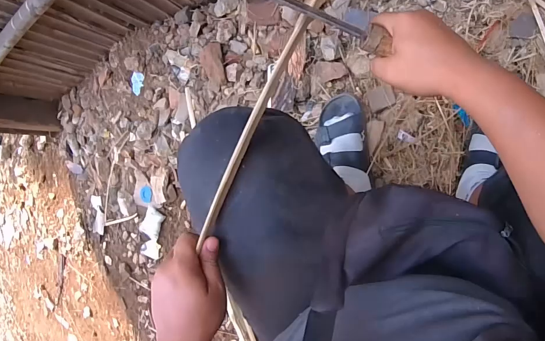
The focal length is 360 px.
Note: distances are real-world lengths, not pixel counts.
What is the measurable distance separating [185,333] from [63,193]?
1076mm

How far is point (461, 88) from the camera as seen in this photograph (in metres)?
0.283

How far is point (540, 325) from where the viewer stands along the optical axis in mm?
284

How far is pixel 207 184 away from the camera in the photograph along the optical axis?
0.390m

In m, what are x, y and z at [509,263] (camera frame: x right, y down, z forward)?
(0.239, 0.102, 0.303)

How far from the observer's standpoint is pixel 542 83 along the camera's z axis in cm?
57.9

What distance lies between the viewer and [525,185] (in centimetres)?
26.6

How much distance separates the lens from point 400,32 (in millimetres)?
317

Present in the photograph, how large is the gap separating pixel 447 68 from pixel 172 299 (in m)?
0.348

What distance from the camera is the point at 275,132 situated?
0.412 m

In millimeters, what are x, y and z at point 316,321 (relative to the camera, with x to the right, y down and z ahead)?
(30, 119, 265)

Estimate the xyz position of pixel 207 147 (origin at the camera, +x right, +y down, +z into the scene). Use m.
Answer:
(-0.073, -0.025, 0.395)

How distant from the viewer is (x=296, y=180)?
0.408 m

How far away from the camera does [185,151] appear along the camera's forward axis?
42.6 cm
